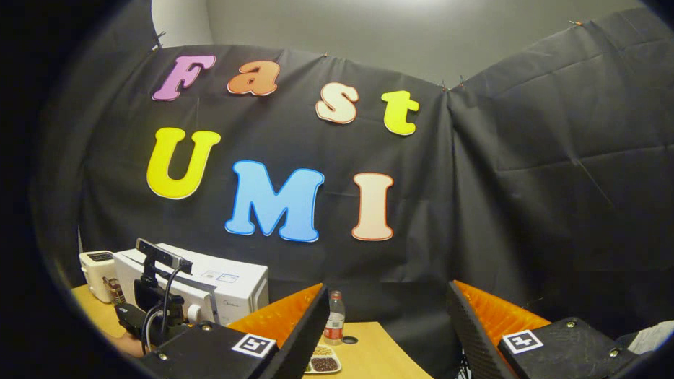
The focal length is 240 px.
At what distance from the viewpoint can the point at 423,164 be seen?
95.2cm

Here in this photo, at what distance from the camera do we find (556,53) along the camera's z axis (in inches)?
15.17

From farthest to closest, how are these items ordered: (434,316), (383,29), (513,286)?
(383,29)
(434,316)
(513,286)

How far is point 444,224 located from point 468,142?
421 mm

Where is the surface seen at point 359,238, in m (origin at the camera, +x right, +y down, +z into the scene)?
(0.082, 0.212, 0.862)

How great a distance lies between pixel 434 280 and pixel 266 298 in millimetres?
657

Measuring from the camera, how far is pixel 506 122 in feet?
2.171

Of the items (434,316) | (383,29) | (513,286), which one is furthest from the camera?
(383,29)

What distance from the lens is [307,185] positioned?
0.870 metres

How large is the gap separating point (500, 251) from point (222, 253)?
3.286 feet

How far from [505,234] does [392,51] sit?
129.4 cm

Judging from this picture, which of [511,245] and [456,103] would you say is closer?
[511,245]

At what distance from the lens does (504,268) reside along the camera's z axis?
603mm

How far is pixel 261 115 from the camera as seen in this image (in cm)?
87.9

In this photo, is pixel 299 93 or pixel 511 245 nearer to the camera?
pixel 511 245

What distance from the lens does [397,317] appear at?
0.786 metres

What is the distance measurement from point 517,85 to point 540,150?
33.3 cm

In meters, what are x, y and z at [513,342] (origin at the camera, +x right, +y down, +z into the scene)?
(0.062, 0.069, 0.050)

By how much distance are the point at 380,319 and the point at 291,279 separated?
1.283ft

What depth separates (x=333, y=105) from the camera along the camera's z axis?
952 mm

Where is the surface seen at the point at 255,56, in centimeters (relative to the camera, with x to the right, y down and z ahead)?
(-43.2, -71.0, 90.7)

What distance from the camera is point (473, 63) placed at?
113.9cm
